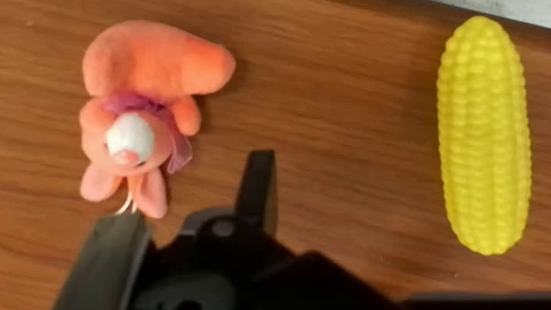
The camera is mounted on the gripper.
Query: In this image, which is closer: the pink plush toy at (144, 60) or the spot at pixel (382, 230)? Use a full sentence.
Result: Of the pink plush toy at (144, 60) and the spot at pixel (382, 230), the camera is closer to the pink plush toy at (144, 60).
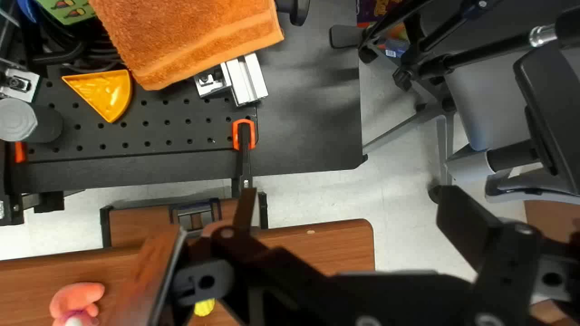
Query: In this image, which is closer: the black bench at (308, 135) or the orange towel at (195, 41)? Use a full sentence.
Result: Of the black bench at (308, 135) and the orange towel at (195, 41), the camera is closer to the orange towel.
